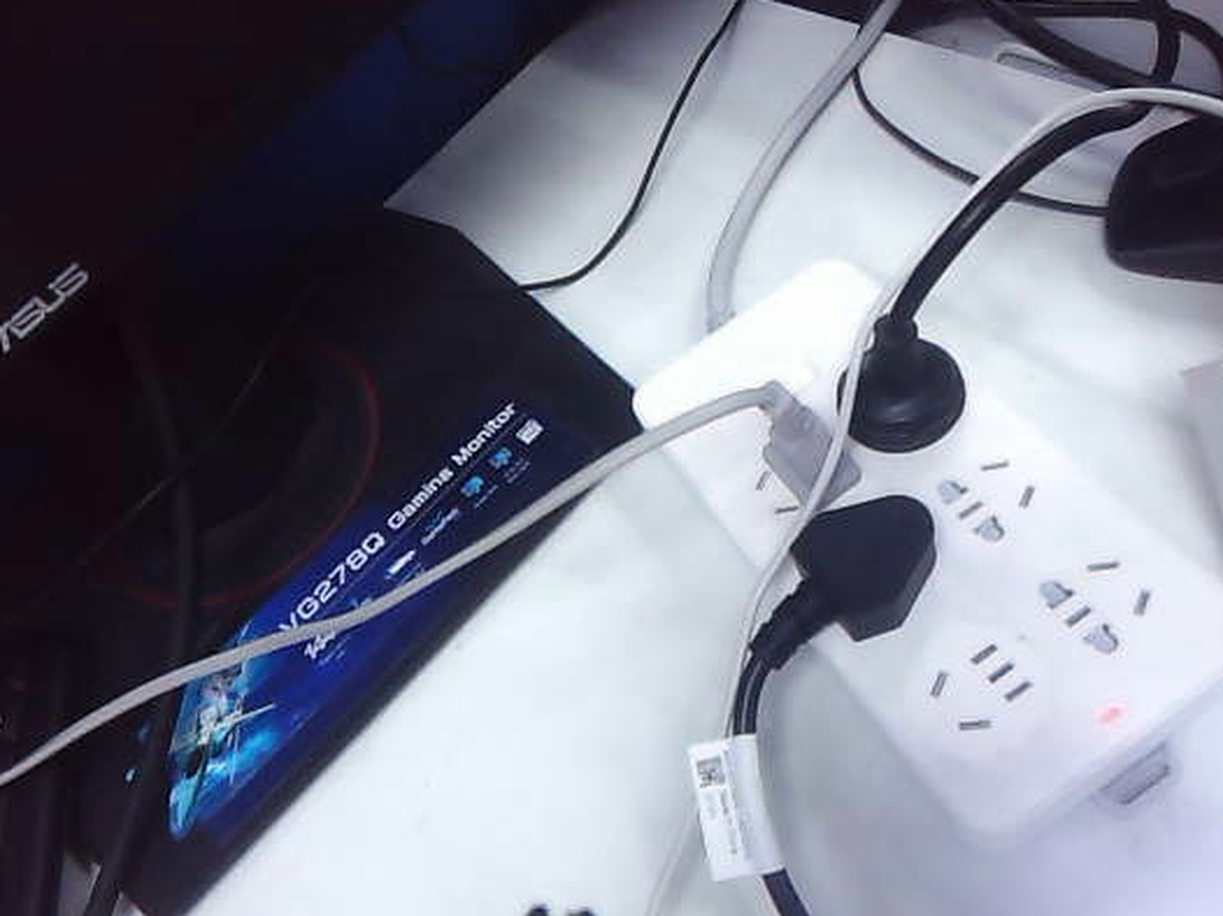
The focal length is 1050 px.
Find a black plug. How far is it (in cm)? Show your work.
Position in the image: (863, 554)
Edge pixels: (819, 515), (860, 641)
Apparent size = sqrt((860 - 819)^2 + (641 - 515)^2) = 133 px
Real size ≈ 3.7 cm
Depth = focal length * real size / apparent size = 1050 * 3.7 / 133 = 29.2 cm
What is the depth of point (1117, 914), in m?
0.266
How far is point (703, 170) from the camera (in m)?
0.441
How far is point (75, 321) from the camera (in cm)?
31.9
